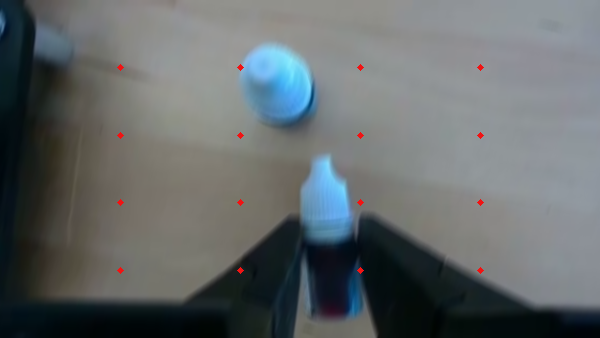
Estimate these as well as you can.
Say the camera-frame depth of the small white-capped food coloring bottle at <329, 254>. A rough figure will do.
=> 4 inches
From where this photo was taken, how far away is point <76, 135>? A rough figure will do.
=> 5 inches
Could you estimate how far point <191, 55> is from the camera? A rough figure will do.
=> 5 inches
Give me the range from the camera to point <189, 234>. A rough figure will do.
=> 5 inches
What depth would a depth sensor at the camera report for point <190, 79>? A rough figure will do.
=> 5 inches
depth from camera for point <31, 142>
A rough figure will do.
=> 5 inches
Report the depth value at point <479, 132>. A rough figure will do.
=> 4 inches
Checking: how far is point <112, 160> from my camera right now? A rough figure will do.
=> 5 inches
